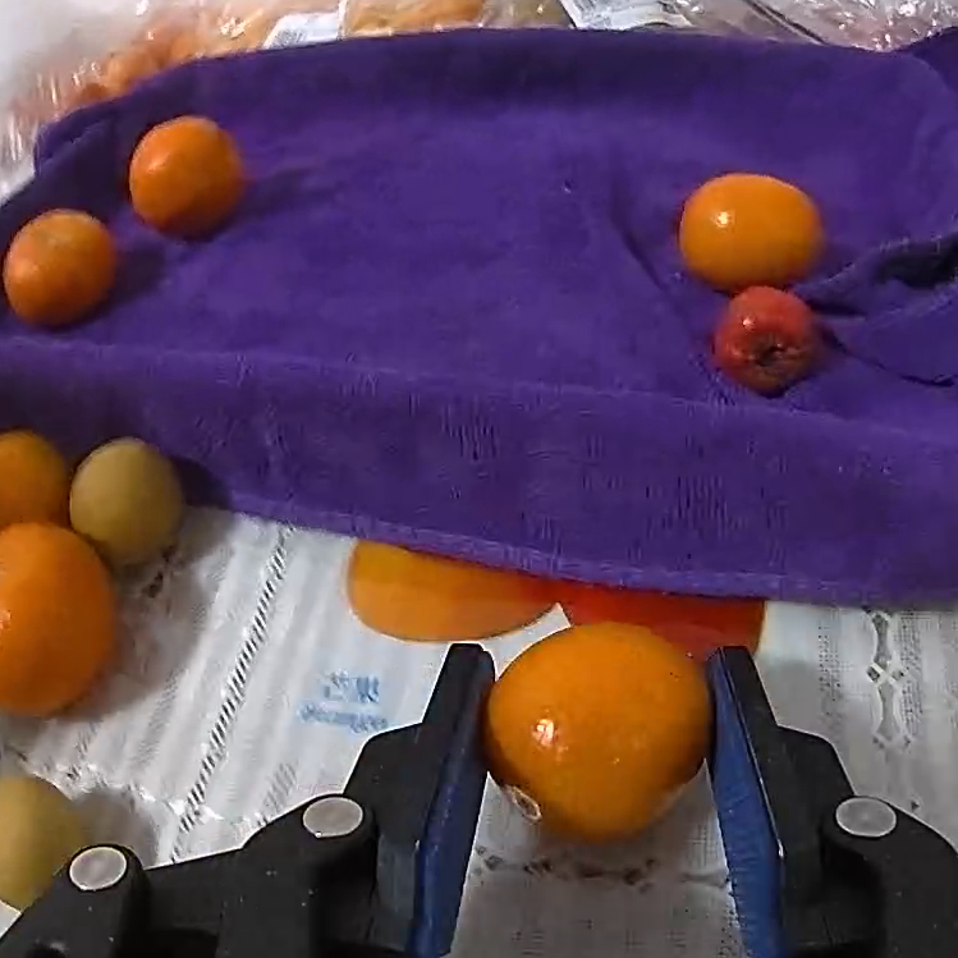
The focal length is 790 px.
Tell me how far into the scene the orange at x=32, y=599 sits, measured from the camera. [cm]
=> Somewhere near 11.9 centimetres.
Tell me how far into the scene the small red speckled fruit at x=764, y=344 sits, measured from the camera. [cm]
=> Somewhere near 16.3 centimetres.
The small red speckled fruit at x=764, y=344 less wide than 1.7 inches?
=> Yes.
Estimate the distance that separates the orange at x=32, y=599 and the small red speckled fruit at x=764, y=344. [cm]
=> approx 15.7 centimetres
